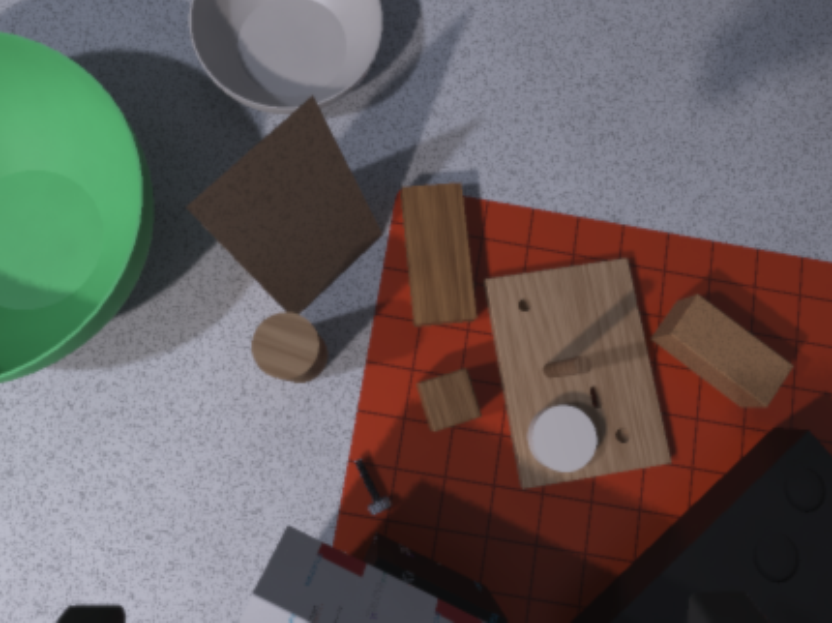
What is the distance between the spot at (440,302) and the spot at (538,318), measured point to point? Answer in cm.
6 centimetres
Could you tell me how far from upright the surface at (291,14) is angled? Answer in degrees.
90 degrees
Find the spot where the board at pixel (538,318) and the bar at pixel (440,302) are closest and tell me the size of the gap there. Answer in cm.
1 centimetre
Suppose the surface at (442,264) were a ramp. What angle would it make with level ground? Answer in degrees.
0 degrees
